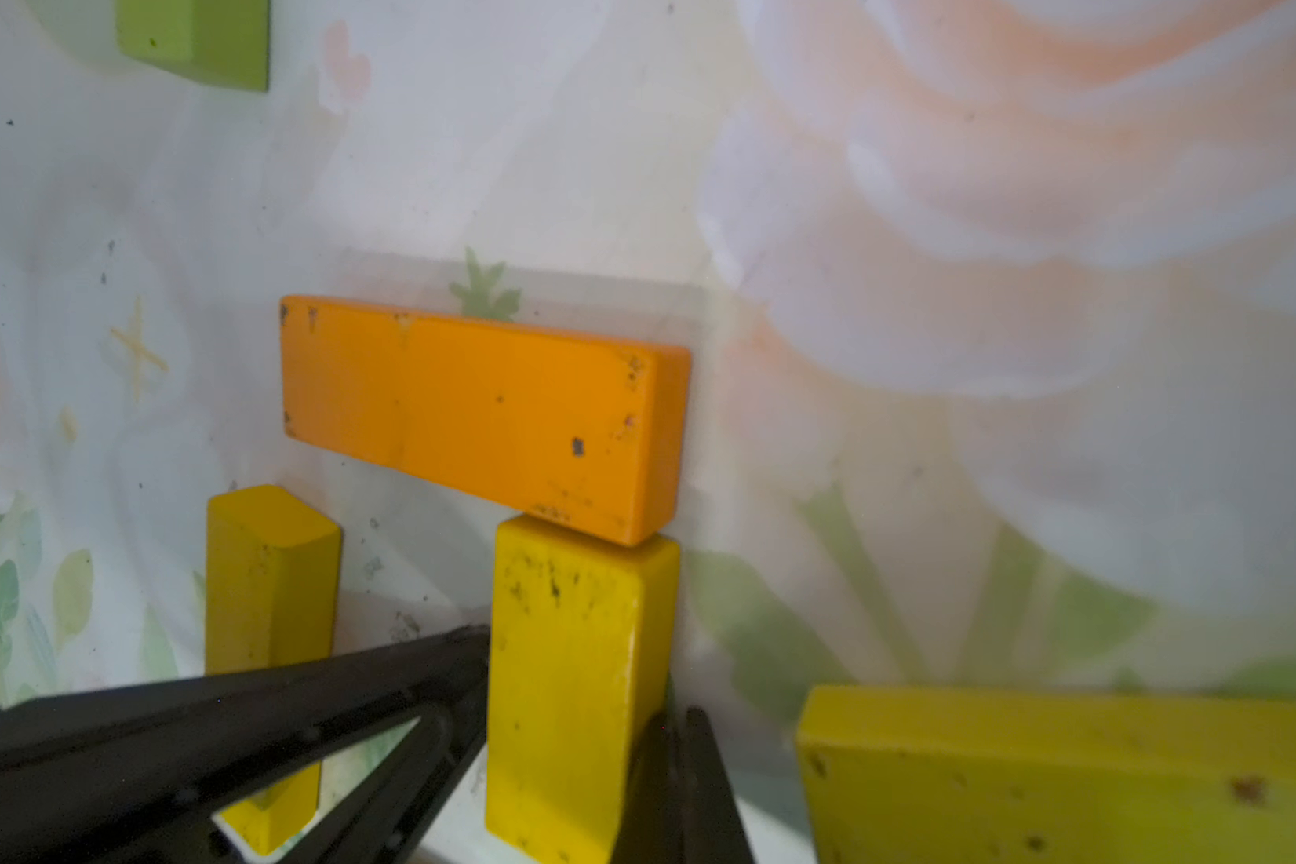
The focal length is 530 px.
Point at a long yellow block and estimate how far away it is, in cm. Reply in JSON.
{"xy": [584, 595], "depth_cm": 8.7}
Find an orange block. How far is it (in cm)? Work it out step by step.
Location: (536, 418)
Opposite edges: (466, 491), (490, 321)
Size in pixels = sqrt((490 - 466)^2 + (491 - 321)^2) = 172 px
Physical size: about 2.9 cm
Distance = focal length * physical size / size in pixels = 530 * 2.9 / 172 = 8.9 cm
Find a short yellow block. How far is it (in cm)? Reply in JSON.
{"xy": [955, 781], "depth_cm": 6.7}
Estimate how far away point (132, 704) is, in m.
0.09
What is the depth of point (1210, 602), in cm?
6.5
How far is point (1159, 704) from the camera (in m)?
0.07
